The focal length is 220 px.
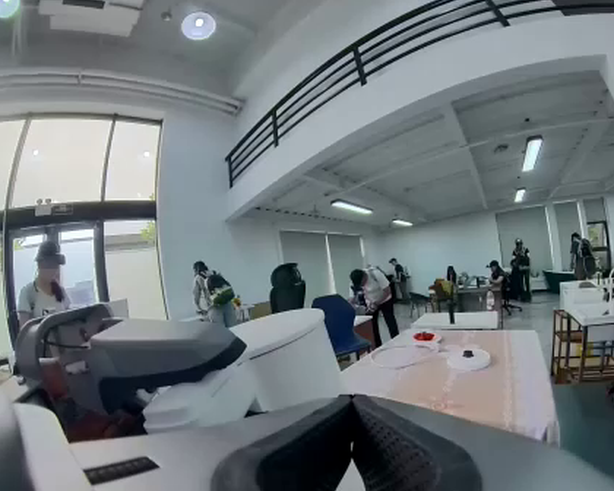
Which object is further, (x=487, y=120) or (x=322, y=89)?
(x=322, y=89)

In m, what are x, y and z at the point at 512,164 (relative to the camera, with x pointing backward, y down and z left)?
(-2.874, -1.641, -3.503)

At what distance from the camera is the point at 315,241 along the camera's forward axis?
554.8 cm

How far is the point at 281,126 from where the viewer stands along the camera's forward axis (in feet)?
10.69

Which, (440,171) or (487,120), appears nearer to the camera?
(487,120)

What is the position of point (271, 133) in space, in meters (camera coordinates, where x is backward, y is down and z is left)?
(-3.432, -1.750, 0.591)

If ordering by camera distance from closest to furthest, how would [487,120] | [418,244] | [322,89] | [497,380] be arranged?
1. [497,380]
2. [487,120]
3. [322,89]
4. [418,244]

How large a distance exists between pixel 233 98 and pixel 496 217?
263.72 inches

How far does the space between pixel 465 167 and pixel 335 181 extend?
2.28m

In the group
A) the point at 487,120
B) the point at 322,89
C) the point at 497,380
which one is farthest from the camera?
the point at 322,89

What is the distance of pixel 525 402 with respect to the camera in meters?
0.26

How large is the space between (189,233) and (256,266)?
1421 millimetres

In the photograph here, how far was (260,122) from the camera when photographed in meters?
3.58

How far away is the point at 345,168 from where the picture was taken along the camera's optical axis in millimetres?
3382

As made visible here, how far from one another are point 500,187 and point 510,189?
0.34 meters

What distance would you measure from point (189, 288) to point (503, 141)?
5431 millimetres

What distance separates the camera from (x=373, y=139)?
8.662 feet

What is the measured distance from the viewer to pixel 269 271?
468.6 cm

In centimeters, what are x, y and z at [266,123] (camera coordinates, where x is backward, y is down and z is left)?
(-358.2, -201.3, 70.1)

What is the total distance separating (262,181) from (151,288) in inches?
104.28

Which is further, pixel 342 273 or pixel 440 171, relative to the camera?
pixel 342 273

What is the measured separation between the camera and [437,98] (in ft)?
5.07

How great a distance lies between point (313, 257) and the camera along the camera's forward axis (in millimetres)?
5448
